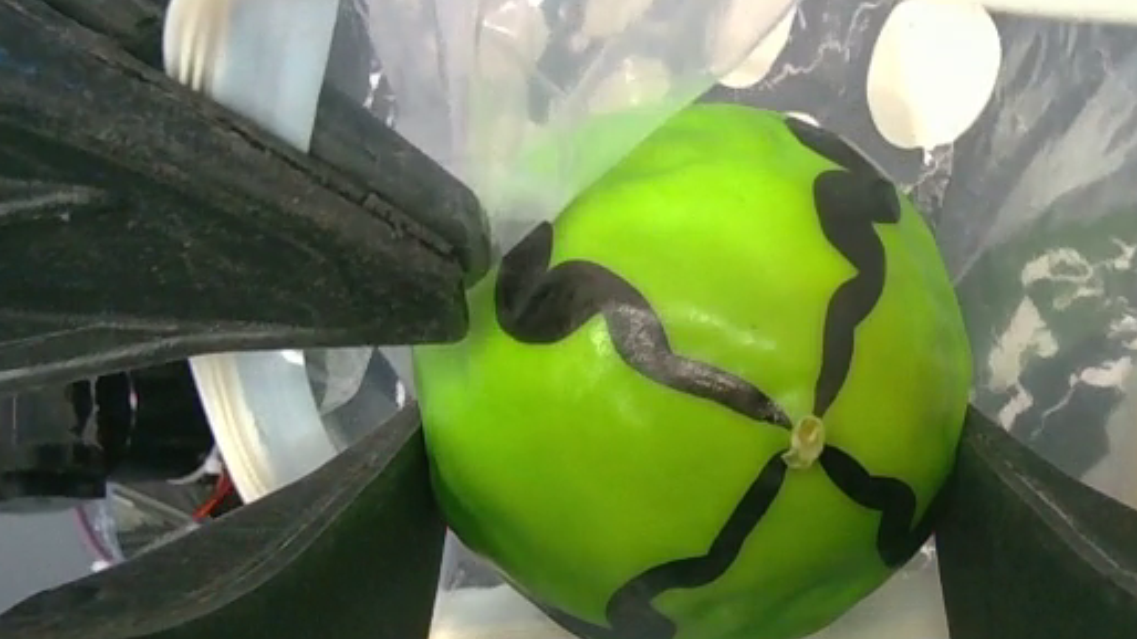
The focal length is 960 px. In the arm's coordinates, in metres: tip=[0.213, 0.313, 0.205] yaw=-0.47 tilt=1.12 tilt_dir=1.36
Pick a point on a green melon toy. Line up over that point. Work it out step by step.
Green melon toy: pixel (702, 385)
Where the gripper would land: (695, 419)
Gap right in the picture ≈ 0.022 m
Gap up in the picture ≈ 0.001 m
Picture right, in the arm's axes = (cos(yaw), sin(yaw)) = (cos(-0.47), sin(-0.47)) = (0.892, -0.453)
Picture up, in the arm's axes = (-sin(yaw), cos(yaw)) = (0.453, 0.892)
Move = gap right · picture right + gap up · picture up = 0.022 · (0.892, -0.453) + 0.001 · (0.453, 0.892) = (0.020, -0.009) m
Target = tip + move = (0.213, 0.313) + (0.020, -0.009) = (0.233, 0.304) m
Length of the move = √(0.020² + (-0.009)²) = 0.022 m
Lined up to begin with (within 0.02 m)? 0.022 ≥ 0.02, so no
